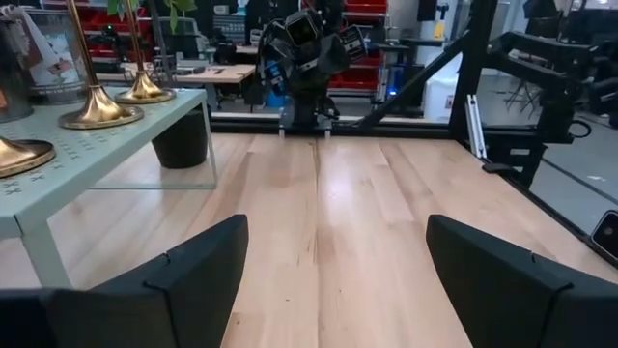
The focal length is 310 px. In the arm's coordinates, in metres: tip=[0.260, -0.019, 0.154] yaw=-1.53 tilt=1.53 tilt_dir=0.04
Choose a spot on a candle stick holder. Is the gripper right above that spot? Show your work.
Candle stick holder: pixel (101, 114)
Going straight down, the gripper lands: below the image
Error right in the image ≈ -0.191 m
Error up in the image ≈ 0.171 m
Image right, in the arm's axes = (cos(yaw), sin(yaw)) = (cos(-1.53), sin(-1.53)) = (0.041, -0.999)
Image up, in the arm's axes = (-sin(yaw), cos(yaw)) = (0.999, 0.041)
Move = error right × image right + error up × image up = -0.191 × (0.041, -0.999) + 0.171 × (0.999, 0.041) = (0.163, 0.198) m
New position = tip + move = (0.260, -0.019) + (0.163, 0.198) = (0.423, 0.179) m
Distance to move = √(0.163² + 0.198²) = 0.256 m
Lined up (within 0.02 m)? 0.256 ≥ 0.02, so no
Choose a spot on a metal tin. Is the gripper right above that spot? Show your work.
Metal tin: pixel (42, 33)
Going straight down, the gripper lands: below the image
Error right in the image ≈ -0.279 m
Error up in the image ≈ 0.239 m
Image right, in the arm's axes = (cos(yaw), sin(yaw)) = (cos(-1.53), sin(-1.53)) = (0.041, -0.999)
Image up, in the arm's axes = (-sin(yaw), cos(yaw)) = (0.999, 0.041)
Move = error right × image right + error up × image up = -0.279 × (0.041, -0.999) + 0.239 × (0.999, 0.041) = (0.227, 0.289) m
New position = tip + move = (0.260, -0.019) + (0.227, 0.289) = (0.487, 0.270) m
Distance to move = √(0.227² + 0.289²) = 0.367 m
Lined up (within 0.02 m)? 0.367 ≥ 0.02, so no
